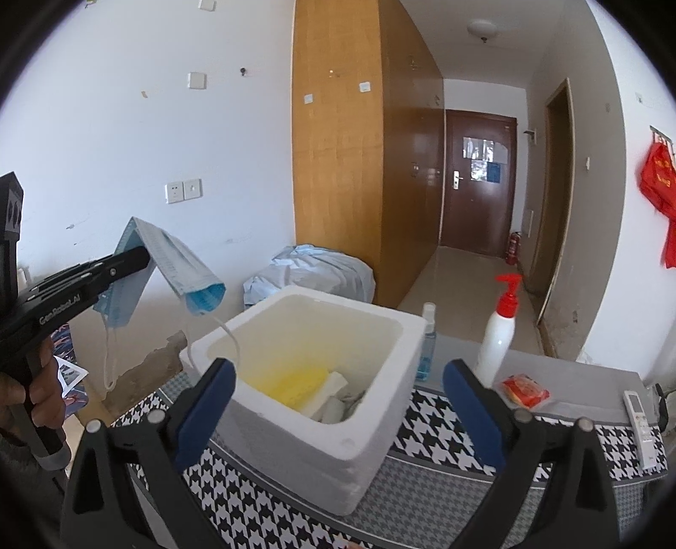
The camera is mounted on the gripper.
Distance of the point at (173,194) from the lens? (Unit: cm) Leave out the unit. 89.8
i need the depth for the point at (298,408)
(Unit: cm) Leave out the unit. 25.8
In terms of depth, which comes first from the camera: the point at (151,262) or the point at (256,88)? point at (151,262)
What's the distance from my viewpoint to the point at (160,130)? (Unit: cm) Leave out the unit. 75.1
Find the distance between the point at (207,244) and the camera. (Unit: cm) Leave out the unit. 111.3
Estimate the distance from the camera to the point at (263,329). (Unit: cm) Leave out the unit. 27.4
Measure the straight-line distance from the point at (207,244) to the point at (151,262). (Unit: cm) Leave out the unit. 105.1
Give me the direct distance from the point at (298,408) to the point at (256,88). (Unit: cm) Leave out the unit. 148.4
